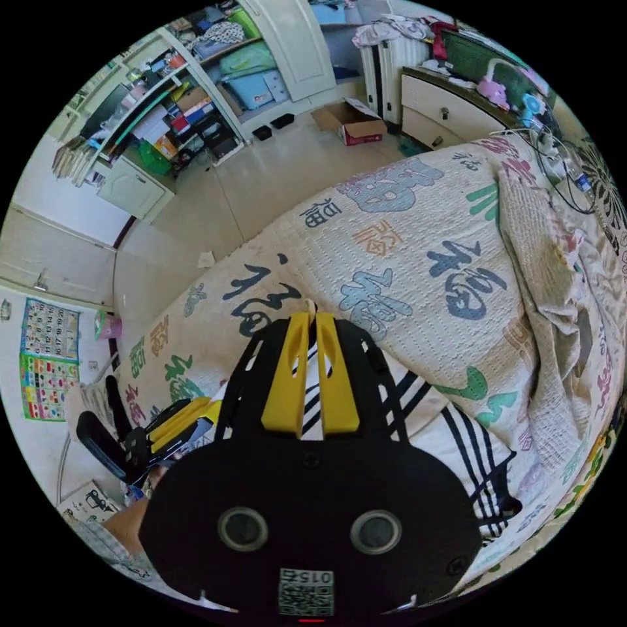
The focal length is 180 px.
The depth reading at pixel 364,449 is 4.6cm.
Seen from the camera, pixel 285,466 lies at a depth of 4.2cm.
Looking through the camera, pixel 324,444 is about 4.8cm away.
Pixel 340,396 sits 6.8cm from the camera.
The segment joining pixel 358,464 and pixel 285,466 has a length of 2.1cm.
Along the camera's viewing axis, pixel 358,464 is 4.2cm out.
